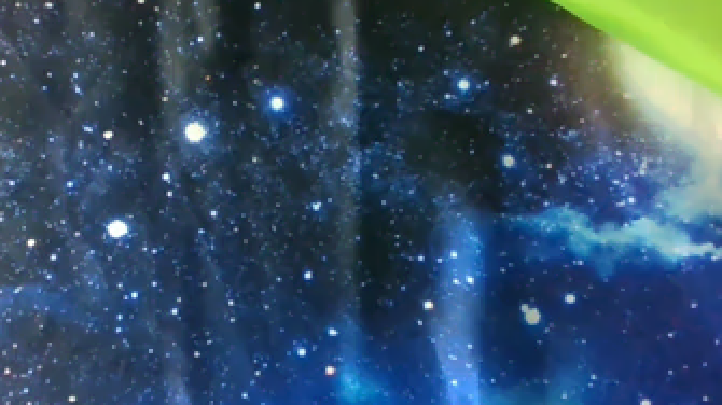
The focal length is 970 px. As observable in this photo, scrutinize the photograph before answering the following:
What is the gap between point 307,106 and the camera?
1.372 feet

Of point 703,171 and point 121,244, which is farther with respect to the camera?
point 703,171

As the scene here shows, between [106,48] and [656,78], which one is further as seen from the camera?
[656,78]

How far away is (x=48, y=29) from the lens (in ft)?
1.327

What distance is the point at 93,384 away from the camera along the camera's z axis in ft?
1.346

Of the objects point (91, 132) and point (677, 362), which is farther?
point (677, 362)

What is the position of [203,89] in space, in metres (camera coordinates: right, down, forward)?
(-0.067, -0.049, 0.413)

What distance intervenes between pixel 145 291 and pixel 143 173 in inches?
2.01

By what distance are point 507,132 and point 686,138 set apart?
77mm

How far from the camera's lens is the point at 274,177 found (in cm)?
41.7

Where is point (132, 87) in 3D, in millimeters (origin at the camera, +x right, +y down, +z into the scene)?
(-98, -50, 409)

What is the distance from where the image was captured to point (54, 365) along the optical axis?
40.8cm

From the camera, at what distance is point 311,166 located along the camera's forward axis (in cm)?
41.9

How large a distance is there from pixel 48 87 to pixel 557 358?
248 millimetres

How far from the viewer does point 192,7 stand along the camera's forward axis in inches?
16.20

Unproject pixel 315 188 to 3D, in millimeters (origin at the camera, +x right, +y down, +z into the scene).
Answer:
(-19, -6, 420)

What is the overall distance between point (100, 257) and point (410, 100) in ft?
0.492

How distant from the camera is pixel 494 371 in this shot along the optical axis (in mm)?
429

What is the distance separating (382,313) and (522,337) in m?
0.061

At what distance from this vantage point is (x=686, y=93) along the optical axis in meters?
0.438

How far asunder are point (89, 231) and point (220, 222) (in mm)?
57
